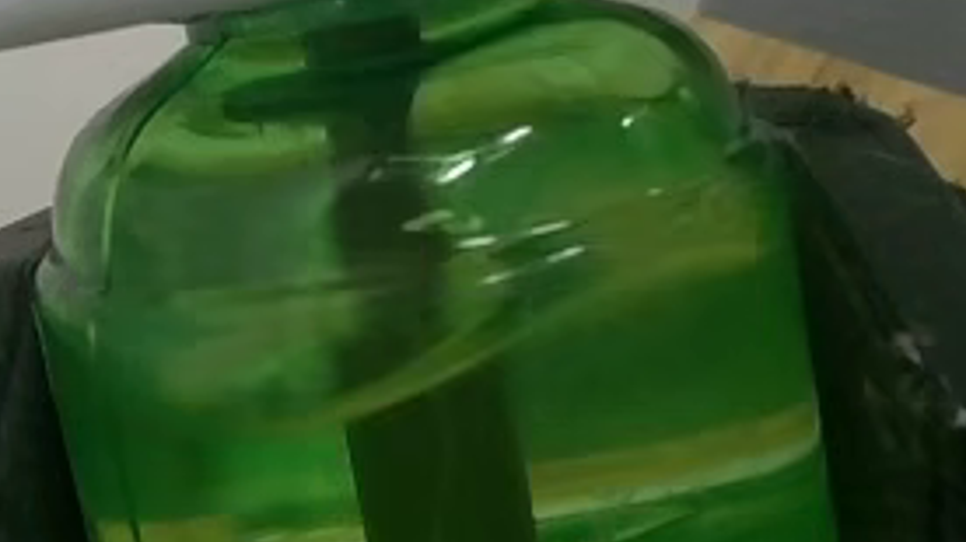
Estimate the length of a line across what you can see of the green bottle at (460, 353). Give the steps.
True span ≈ 4.1 cm
Endpoints: (60, 420), (802, 297)
Span in pixels = √((802 − 60)² + (420 − 297)²) = 752 px
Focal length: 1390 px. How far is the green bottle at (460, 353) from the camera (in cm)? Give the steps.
Distance = focal length × true span ÷ span in pixels = 1390 × 4.1 ÷ 752 = 7.6 cm
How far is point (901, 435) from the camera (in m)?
0.066
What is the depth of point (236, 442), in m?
0.070
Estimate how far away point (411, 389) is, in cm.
6.9
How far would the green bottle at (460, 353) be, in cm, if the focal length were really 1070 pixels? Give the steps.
Distance = focal length × true span ÷ span in pixels = 1070 × 4.1 ÷ 752 = 5.8 cm
